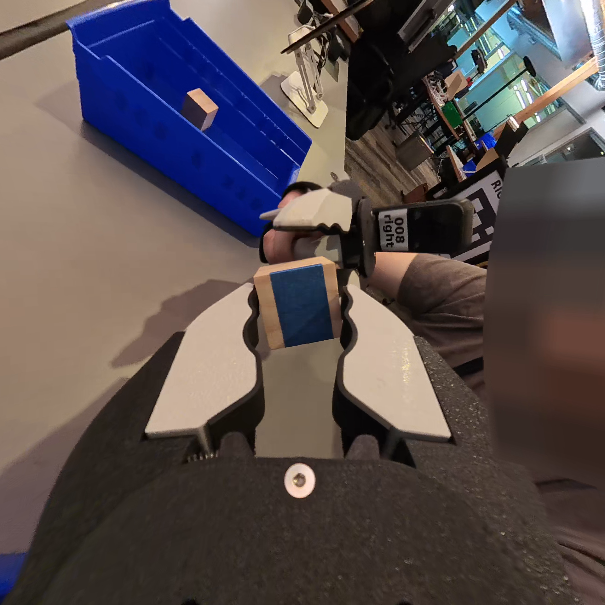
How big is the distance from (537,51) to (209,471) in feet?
25.877

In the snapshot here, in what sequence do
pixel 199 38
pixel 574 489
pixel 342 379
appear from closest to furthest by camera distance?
pixel 342 379
pixel 574 489
pixel 199 38

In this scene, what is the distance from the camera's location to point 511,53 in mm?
4740

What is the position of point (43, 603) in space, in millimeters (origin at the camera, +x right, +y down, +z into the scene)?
(-37, 43, 36)

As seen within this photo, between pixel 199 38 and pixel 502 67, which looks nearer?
pixel 199 38

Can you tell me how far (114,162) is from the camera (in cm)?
32.7

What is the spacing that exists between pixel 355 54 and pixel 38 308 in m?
2.218

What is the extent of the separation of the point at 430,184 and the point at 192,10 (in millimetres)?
4942

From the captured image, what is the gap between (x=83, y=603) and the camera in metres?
0.036

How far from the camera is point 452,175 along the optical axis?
2.945 meters

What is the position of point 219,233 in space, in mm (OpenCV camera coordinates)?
(-129, -107, 393)

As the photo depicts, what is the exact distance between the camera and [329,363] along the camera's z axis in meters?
0.441

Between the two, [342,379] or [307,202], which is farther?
[307,202]

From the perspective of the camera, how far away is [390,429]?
0.063 metres

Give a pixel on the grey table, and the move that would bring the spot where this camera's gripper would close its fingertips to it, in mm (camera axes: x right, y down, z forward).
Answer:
[82, 262], offset (-229, -34, 120)

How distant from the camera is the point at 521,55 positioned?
4.737 meters

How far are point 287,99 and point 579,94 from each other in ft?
24.008

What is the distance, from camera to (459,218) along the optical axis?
20.3cm

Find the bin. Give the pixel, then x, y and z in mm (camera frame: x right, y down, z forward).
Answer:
(170,144), at (-168, -201, 322)
